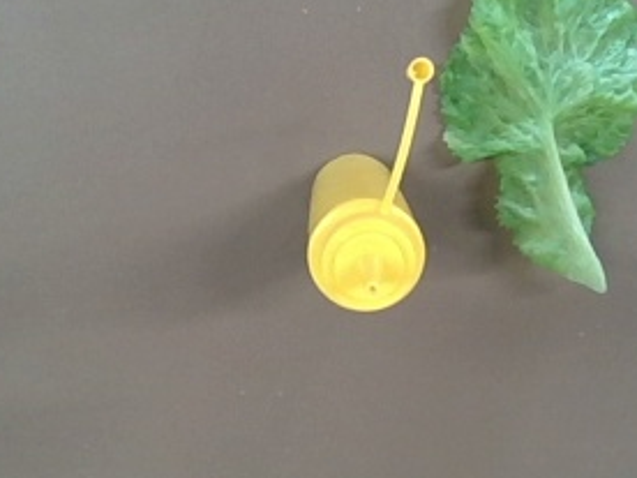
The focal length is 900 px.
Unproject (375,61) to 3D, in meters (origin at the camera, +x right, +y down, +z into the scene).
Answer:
(0.030, -0.095, 0.481)

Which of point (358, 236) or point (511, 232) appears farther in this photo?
point (511, 232)

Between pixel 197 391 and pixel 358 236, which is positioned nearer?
pixel 358 236

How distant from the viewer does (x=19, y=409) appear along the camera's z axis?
1.722 ft

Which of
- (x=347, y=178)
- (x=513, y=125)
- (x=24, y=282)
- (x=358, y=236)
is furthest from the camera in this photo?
(x=24, y=282)

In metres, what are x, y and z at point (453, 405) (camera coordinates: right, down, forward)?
(0.079, 0.098, 0.525)

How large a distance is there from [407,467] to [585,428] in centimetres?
10.7

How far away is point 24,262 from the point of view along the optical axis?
1.656 feet

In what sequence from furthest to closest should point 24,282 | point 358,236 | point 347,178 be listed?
point 24,282 → point 347,178 → point 358,236

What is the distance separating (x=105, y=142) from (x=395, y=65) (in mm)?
164

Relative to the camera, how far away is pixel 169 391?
52.2 centimetres

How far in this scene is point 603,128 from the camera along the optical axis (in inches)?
19.01

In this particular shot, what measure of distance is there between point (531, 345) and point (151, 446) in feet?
0.76

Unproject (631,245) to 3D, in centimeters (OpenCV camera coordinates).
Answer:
(17.6, 0.4, 50.5)

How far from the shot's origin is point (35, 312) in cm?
51.2

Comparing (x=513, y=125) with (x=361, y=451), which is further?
(x=361, y=451)

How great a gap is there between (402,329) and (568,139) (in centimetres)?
14.0

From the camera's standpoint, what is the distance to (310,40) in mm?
478

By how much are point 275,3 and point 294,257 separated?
139mm

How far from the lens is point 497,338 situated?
51.6cm

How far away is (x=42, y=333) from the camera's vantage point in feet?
1.69

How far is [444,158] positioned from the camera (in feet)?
1.62

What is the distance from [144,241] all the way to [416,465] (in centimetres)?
20.8
